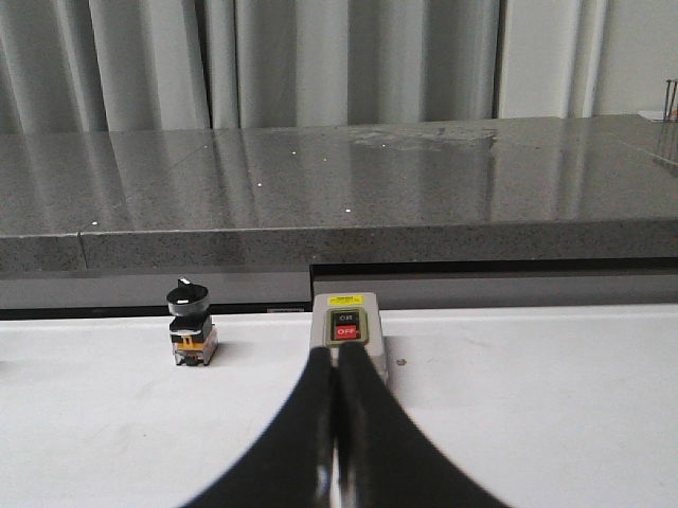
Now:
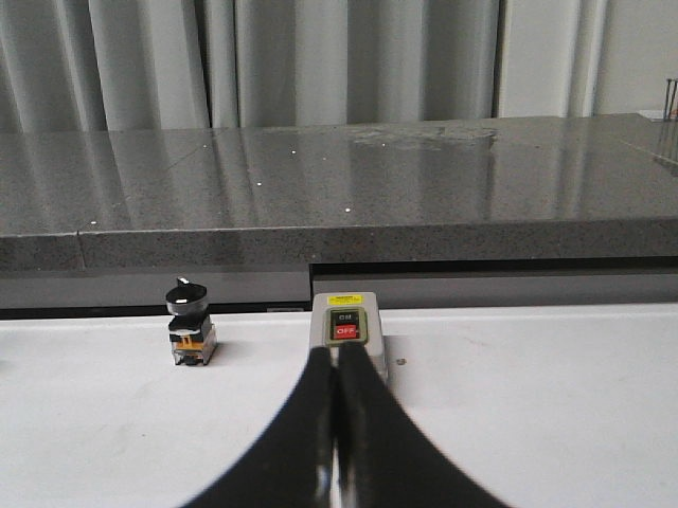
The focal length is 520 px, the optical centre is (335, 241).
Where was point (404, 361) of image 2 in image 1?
[404, 361]
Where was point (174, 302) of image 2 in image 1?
[175, 302]
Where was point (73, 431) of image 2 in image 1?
[74, 431]
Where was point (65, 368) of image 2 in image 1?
[66, 369]
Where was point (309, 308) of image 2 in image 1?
[310, 309]
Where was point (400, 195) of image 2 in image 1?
[401, 196]
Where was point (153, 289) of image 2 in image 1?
[154, 290]
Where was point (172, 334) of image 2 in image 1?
[173, 335]
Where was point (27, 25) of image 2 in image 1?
[27, 26]
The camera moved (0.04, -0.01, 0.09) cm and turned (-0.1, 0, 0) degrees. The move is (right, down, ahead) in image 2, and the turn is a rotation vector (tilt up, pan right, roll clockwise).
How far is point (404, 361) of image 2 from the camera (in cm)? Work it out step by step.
Same point in image 1: (404, 361)
Lens distortion: small
Without the rotation = (404, 361) rotated by (0.1, 0, 0) degrees = (404, 360)
Shift in y = 360 - 361 = -1 px, too small to triangulate
Depth ≈ 45.7 cm
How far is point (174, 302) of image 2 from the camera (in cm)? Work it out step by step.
Same point in image 1: (175, 302)
Lens distortion: small
Without the rotation = (175, 302) rotated by (0.1, 0, 0) degrees = (175, 301)
Shift in x = 175 - 174 = 1 px, too small to triangulate
Depth ≈ 44.0 cm
